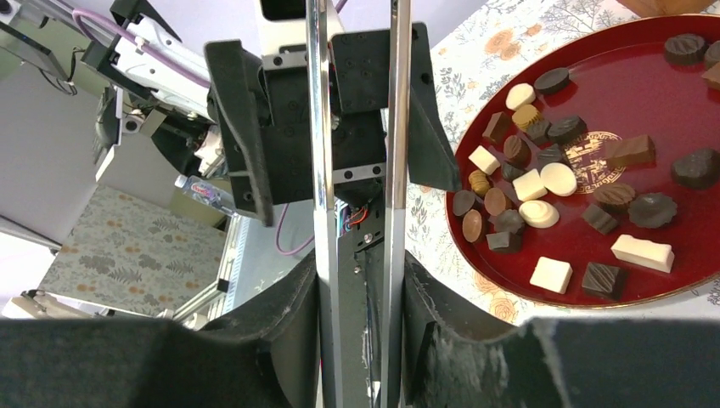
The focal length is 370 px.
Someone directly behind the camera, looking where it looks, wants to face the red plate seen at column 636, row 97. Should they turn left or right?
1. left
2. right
2.
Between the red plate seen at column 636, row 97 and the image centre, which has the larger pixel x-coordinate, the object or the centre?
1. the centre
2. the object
2.
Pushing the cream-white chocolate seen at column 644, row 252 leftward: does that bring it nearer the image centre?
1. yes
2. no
1.
